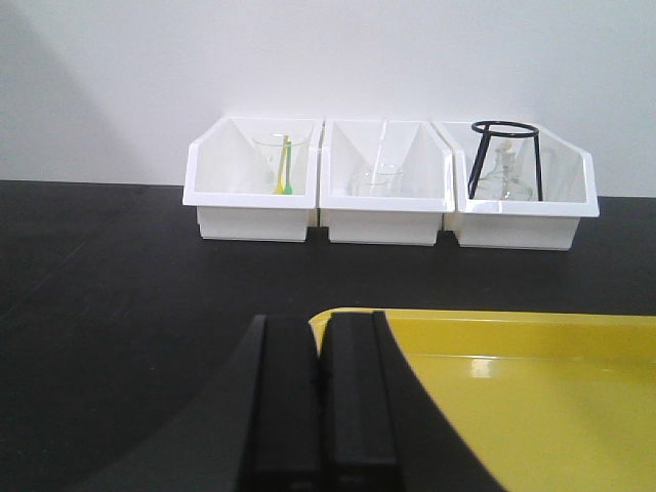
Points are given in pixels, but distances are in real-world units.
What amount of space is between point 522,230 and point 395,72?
11.75 inches

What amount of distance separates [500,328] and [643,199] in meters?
0.534

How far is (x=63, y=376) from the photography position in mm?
383

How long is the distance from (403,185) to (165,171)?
0.375 meters

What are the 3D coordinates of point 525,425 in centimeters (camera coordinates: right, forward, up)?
(14.1, 34.1, -13.5)

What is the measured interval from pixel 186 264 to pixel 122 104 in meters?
0.344

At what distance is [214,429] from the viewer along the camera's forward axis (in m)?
0.072

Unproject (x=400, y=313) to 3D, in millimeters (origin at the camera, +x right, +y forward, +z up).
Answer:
(69, 411, -72)

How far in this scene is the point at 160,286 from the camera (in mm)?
509

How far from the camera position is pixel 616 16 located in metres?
0.694

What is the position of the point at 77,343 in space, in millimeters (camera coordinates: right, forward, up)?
(-198, 420, -99)

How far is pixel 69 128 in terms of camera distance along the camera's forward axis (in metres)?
0.781

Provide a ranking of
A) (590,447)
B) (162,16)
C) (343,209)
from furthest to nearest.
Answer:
(162,16), (343,209), (590,447)

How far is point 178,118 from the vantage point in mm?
770

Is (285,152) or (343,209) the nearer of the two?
(343,209)

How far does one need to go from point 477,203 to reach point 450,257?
0.226 feet

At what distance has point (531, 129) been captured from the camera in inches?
25.55

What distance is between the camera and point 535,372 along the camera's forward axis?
39.1cm

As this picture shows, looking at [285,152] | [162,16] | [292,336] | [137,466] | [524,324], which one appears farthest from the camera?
[162,16]

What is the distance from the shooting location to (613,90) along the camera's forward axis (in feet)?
2.401

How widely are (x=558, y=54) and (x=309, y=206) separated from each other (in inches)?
17.37

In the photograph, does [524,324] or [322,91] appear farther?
[322,91]

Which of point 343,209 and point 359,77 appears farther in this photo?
point 359,77
